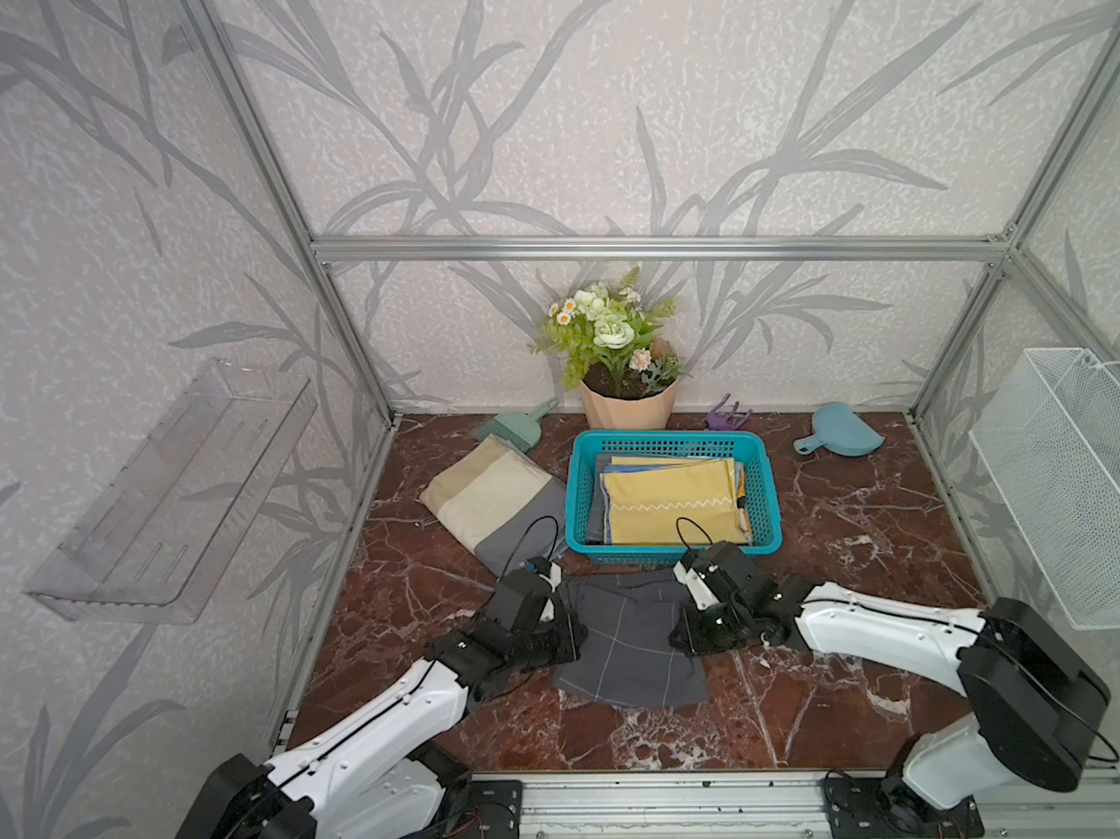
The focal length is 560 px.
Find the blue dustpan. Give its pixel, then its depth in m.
(836, 427), 1.202 m
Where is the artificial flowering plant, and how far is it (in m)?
(603, 335), 0.914 m
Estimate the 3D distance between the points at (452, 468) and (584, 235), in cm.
49.8
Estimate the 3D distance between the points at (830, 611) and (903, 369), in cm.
79.9
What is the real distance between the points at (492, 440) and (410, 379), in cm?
25.2
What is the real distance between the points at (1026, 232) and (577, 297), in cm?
74.8
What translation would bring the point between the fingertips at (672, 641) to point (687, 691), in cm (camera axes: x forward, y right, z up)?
-5.0, 1.7, -5.6
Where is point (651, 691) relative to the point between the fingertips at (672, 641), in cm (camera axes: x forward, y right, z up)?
-4.1, -3.4, -6.0
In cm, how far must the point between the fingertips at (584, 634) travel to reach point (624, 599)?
9.5
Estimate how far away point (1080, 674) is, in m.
0.465
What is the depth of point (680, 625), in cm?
82.1
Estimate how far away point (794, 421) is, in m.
1.224
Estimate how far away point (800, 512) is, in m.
1.075
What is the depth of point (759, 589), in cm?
69.3
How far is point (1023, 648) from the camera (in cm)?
49.3
